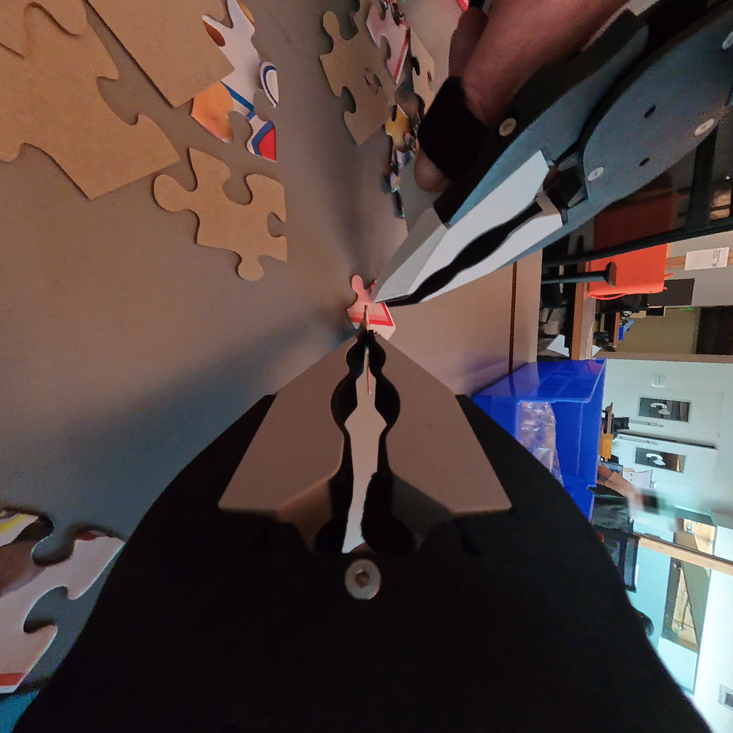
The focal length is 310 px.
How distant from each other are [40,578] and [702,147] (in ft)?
4.711

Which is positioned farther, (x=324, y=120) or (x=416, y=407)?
(x=324, y=120)

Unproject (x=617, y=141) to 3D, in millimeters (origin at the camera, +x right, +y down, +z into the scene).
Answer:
(93, -83, 114)

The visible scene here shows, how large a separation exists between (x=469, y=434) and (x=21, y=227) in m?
0.129

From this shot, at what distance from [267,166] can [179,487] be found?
13.0 centimetres

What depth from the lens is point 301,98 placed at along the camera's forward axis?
0.142m

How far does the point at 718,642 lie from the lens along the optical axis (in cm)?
455.2

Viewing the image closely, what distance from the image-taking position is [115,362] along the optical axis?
0.097 m

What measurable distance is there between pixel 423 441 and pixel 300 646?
0.048m

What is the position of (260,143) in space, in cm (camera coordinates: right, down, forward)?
(-4.4, -9.3, 12.8)

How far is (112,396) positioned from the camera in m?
0.097

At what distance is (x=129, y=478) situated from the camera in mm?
102

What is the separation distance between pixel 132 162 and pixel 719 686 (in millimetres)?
8277

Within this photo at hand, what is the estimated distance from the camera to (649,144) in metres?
0.120

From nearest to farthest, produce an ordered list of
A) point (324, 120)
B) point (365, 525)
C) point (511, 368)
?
point (324, 120) → point (365, 525) → point (511, 368)

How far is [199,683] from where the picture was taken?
3.9cm

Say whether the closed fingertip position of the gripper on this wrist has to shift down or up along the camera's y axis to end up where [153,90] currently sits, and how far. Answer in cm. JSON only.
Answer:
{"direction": "up", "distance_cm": 7.5}

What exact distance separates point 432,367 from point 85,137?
0.752ft

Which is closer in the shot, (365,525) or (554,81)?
(554,81)

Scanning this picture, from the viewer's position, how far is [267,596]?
47 mm

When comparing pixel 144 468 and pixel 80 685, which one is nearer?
pixel 80 685

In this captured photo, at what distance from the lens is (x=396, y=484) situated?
0.230 ft

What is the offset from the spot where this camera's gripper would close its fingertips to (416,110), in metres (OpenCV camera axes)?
(0.034, -0.163, 0.061)

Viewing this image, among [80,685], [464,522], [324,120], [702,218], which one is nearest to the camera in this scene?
[80,685]

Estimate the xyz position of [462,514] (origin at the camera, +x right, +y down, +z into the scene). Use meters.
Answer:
(0.020, 0.030, 0.063)

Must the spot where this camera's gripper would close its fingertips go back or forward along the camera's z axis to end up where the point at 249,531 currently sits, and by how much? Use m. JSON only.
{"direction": "back", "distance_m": 0.093}

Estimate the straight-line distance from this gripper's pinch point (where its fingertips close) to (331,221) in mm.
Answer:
65
